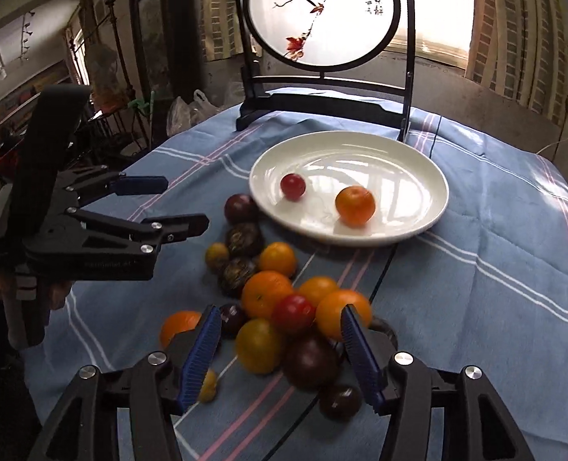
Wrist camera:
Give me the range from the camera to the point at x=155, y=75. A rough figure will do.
1.37 m

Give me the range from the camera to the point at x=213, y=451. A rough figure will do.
0.12 m

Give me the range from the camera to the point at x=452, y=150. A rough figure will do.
0.40 m

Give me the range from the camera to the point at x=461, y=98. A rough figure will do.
0.75 m

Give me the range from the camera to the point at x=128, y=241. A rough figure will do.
0.12 m

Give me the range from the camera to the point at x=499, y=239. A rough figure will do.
0.24 m

